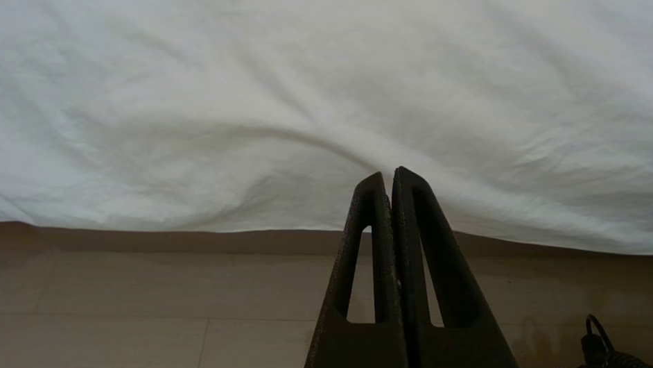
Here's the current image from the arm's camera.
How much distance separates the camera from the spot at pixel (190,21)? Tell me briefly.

37.5 centimetres.

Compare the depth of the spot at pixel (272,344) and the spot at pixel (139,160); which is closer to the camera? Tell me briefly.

That's the spot at pixel (139,160).

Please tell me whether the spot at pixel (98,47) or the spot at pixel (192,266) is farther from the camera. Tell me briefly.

The spot at pixel (192,266) is further.

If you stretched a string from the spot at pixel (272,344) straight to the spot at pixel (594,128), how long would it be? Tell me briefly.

It's about 60.2 centimetres.

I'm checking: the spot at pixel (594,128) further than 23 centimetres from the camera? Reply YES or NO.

YES

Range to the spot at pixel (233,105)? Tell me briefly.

The spot at pixel (233,105) sits about 37.1 centimetres away.

